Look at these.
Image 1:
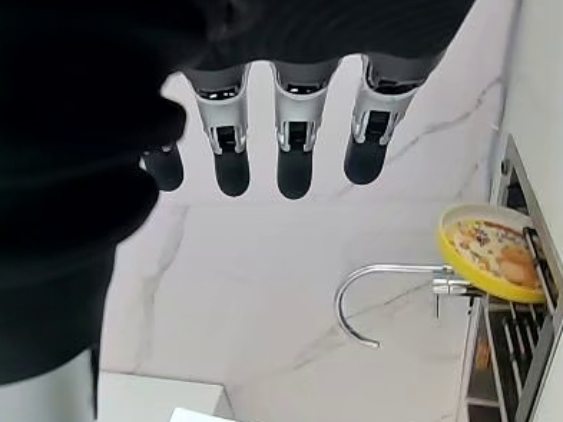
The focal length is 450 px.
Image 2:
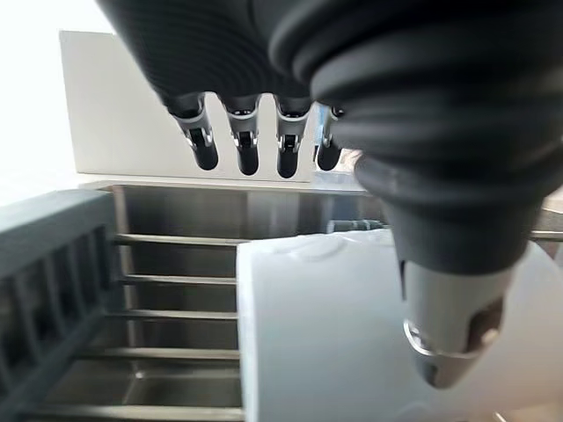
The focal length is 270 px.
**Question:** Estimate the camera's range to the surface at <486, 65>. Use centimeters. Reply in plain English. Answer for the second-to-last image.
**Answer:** Approximately 79.0 centimetres.

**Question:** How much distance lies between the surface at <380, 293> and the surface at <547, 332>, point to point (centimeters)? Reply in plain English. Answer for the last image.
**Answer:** I get 5.6 centimetres.

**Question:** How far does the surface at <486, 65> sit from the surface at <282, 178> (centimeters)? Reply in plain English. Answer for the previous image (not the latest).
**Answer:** My estimate is 71.5 centimetres.

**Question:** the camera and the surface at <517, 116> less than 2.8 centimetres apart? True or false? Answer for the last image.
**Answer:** False

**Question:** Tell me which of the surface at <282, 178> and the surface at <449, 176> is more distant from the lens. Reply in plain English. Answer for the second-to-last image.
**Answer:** The surface at <449, 176> is the farther one.

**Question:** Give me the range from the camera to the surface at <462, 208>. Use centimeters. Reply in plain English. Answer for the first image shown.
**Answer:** The surface at <462, 208> sits about 63.8 centimetres away.

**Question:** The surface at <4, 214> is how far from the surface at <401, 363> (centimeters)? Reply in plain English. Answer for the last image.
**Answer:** Best guess: 17.0 centimetres.

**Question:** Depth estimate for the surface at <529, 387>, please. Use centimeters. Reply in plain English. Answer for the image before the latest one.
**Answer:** Estimated at 61.3 centimetres.

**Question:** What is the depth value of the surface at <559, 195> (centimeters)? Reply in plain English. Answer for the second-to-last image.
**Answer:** Maybe 57.0 centimetres.

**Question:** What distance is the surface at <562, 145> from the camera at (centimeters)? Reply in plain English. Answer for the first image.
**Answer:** Around 57.6 centimetres.

